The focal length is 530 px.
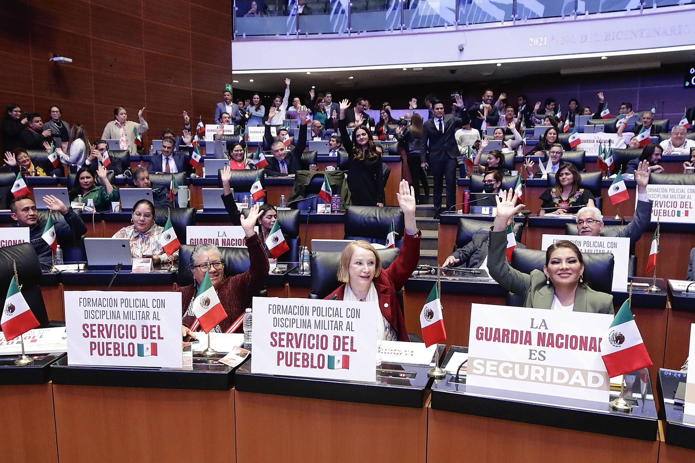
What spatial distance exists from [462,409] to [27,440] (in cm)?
182

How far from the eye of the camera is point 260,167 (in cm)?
764

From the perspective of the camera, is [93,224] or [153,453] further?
[93,224]

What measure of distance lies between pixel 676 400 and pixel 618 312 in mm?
445

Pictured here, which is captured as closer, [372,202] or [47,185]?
[372,202]

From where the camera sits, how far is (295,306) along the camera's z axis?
206 cm

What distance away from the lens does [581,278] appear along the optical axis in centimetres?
255

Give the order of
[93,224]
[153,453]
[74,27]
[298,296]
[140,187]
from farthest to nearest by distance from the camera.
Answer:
1. [74,27]
2. [140,187]
3. [93,224]
4. [298,296]
5. [153,453]

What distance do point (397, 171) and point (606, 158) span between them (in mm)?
3511

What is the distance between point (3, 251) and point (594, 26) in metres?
11.5

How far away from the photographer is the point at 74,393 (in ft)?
7.61

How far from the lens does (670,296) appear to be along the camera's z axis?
2.95 meters

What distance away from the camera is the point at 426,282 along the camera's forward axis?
3.56 m

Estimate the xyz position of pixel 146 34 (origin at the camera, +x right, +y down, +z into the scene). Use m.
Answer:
(-4.04, -4.03, 11.21)

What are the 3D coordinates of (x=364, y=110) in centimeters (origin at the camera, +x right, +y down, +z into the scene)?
(41, -268, 1160)

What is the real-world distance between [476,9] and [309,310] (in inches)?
462

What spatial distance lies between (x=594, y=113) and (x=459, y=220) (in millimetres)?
8900

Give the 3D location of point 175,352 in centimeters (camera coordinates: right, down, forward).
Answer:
(-69, 49, 224)

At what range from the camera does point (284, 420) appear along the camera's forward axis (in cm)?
211

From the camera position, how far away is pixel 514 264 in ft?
10.5

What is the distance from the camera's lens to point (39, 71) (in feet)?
31.0

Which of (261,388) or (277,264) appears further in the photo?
(277,264)

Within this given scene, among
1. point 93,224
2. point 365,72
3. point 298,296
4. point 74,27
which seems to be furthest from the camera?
point 365,72
